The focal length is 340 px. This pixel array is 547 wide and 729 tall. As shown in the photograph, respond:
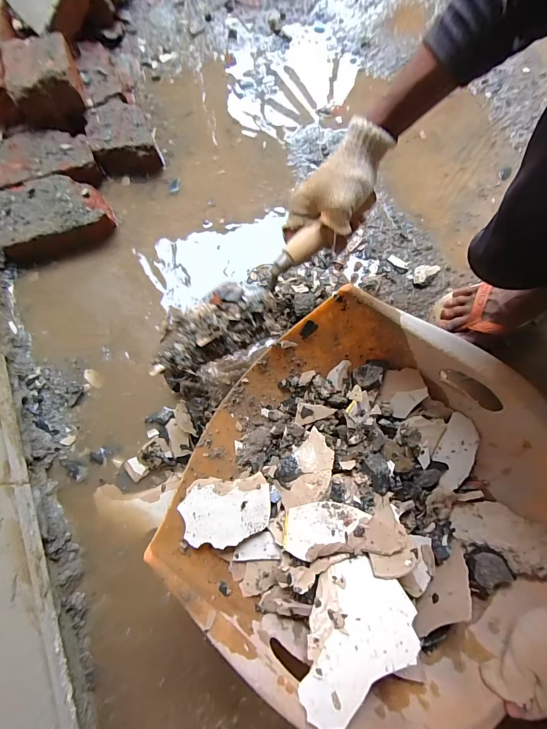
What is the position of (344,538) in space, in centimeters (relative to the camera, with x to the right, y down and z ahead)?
(7.2, 18.0, 34.5)

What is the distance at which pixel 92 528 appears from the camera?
467mm

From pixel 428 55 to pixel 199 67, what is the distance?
55.3 centimetres

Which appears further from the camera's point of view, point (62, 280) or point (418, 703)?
point (62, 280)

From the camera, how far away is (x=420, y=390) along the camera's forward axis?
41.3 cm

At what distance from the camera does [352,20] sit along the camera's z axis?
747 mm

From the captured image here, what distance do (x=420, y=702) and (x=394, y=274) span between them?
1.823ft

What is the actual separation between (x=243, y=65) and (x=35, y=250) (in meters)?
0.534

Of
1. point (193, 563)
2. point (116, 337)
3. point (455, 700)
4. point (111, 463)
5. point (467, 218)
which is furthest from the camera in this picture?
point (467, 218)

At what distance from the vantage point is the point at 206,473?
355mm

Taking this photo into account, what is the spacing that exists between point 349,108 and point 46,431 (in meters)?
0.769

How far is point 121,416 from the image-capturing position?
51.7cm

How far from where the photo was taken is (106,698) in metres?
0.405

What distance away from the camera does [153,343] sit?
559 millimetres

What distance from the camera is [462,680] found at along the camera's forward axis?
359mm

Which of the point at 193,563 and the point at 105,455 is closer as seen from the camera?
the point at 193,563

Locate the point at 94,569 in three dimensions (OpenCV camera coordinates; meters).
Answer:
(-0.250, 0.286, 0.451)

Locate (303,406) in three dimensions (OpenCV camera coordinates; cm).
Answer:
(3.3, 5.1, 40.1)

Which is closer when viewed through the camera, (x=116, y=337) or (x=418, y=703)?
(x=418, y=703)

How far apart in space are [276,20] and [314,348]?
74.7 centimetres

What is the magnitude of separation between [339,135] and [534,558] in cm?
71.0

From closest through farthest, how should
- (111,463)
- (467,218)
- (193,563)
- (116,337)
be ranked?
(193,563) < (111,463) < (116,337) < (467,218)

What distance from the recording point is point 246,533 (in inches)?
13.37
